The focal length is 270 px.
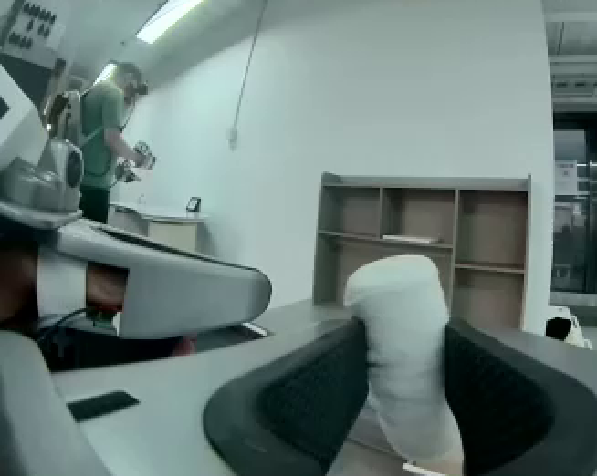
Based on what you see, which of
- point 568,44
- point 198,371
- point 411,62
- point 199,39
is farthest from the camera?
point 199,39

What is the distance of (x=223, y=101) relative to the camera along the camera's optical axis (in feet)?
6.689

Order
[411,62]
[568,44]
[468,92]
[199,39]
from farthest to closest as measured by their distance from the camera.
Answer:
[199,39], [568,44], [411,62], [468,92]

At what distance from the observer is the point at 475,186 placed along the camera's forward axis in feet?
2.544

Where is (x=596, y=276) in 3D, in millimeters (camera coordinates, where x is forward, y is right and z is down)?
(2088, 3468, 691)

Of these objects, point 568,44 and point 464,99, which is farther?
point 568,44

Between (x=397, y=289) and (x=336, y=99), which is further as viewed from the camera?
(x=336, y=99)

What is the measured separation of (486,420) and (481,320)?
1048 millimetres

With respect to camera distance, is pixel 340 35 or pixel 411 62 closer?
pixel 411 62

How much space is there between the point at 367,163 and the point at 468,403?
3.959 feet

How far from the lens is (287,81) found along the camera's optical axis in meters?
1.567

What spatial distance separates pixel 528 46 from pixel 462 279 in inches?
40.08

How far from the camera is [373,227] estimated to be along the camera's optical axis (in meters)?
1.174

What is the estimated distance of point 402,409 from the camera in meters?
0.107

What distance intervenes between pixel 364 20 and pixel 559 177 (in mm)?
3147

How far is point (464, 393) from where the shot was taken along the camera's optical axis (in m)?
0.086

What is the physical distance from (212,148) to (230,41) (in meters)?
0.951

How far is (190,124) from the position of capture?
2.380 metres

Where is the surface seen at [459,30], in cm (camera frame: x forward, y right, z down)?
(84.8, 64.2, -92.4)

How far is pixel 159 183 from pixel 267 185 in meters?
1.616

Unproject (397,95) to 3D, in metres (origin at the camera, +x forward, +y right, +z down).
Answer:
(1.076, 0.410, -0.642)

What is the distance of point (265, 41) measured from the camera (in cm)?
175.1

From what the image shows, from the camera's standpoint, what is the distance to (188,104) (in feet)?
8.027
